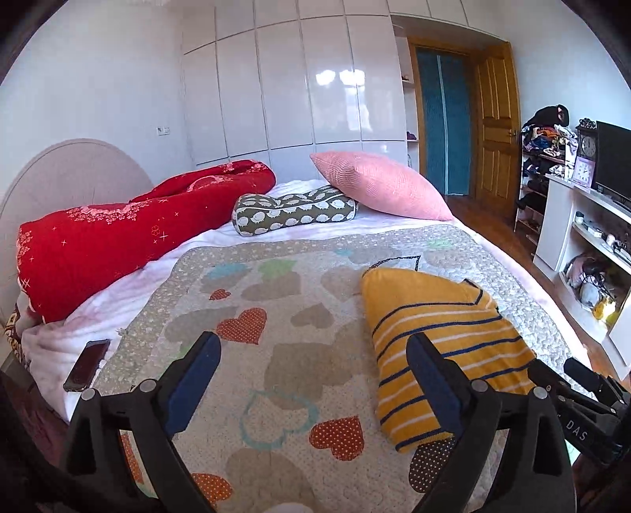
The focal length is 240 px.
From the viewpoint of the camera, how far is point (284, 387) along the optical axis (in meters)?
0.286

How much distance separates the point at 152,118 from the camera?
56.20 inches

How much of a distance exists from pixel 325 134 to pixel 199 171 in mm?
1211

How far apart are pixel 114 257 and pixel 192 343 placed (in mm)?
451

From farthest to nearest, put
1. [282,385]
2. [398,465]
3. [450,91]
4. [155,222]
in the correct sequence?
[450,91] → [155,222] → [282,385] → [398,465]

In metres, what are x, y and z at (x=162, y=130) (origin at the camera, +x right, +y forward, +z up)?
(-1.339, 1.595, 1.199)

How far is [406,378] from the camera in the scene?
21.9 cm

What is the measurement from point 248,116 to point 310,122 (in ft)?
1.902

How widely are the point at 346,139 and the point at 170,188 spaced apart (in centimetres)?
150.9

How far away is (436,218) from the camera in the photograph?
0.722m

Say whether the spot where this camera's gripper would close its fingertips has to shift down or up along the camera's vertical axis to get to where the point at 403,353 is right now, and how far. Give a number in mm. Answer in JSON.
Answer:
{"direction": "down", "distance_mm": 61}

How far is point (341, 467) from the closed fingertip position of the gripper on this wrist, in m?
0.178

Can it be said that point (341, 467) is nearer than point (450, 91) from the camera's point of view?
Yes

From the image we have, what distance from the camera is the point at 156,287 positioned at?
542 mm

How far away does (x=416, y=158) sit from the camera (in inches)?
94.93

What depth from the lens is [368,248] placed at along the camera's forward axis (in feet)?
1.924

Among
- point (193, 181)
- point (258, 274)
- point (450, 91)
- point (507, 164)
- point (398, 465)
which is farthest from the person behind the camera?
point (450, 91)

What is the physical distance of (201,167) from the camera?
2.159 m

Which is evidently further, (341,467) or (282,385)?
(282,385)

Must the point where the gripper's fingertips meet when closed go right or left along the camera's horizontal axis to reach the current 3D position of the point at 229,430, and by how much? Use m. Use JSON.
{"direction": "left", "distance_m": 0.099}

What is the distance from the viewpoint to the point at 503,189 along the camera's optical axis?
6.379 feet

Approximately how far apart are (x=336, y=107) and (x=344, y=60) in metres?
0.490

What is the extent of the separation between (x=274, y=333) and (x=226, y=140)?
2.240 m

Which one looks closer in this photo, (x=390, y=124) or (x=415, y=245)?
(x=415, y=245)

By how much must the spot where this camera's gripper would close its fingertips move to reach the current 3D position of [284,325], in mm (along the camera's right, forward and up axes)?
(-49, 261, -64)

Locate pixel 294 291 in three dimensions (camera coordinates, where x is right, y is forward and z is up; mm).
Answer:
(-38, 476, -51)

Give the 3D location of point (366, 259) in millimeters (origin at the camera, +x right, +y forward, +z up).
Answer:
(119, 546, 15)
